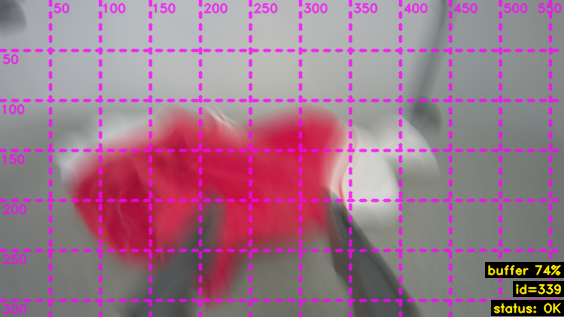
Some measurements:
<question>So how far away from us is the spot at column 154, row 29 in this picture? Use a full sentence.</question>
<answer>The image puts the spot at column 154, row 29 at a depth of 532 mm.</answer>
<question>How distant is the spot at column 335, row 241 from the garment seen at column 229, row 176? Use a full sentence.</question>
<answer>From the garment seen at column 229, row 176 to the spot at column 335, row 241 it is 137 mm.</answer>
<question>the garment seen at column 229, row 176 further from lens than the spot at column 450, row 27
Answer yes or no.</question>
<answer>No</answer>
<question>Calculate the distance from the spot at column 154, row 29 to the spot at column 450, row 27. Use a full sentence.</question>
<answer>The spot at column 154, row 29 and the spot at column 450, row 27 are 581 mm apart.</answer>
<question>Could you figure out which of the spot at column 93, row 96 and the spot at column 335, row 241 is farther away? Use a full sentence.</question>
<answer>Of the spot at column 93, row 96 and the spot at column 335, row 241, the more distant from the viewpoint is the spot at column 93, row 96.</answer>
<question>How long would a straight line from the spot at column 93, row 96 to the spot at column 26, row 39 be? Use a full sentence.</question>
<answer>The distance of the spot at column 93, row 96 from the spot at column 26, row 39 is about 205 mm.</answer>
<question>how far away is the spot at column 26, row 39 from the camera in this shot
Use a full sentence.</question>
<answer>The distance from the camera to the spot at column 26, row 39 is 595 mm.</answer>
